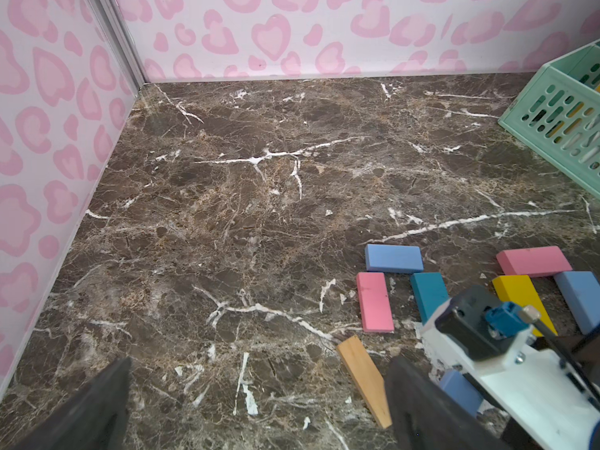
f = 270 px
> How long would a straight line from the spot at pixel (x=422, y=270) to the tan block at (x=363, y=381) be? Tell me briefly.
Roughly 137 millimeters in a straight line.
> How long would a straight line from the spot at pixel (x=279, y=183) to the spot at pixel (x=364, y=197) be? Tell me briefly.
Roughly 124 millimeters in a straight line.
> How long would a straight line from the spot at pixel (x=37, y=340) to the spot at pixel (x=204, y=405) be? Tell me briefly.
Roughly 223 millimeters in a straight line.
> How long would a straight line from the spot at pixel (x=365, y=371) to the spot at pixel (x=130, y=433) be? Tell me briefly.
Roughly 246 millimeters in a straight line.
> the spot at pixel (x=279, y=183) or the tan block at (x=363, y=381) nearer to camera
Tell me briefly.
Closer: the tan block at (x=363, y=381)
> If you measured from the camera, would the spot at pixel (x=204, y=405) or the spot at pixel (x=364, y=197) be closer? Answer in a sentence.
The spot at pixel (x=204, y=405) is closer to the camera.
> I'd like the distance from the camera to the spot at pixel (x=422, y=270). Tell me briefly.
Maybe 342 millimeters.
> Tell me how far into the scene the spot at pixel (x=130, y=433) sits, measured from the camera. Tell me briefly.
Maybe 253 millimeters.
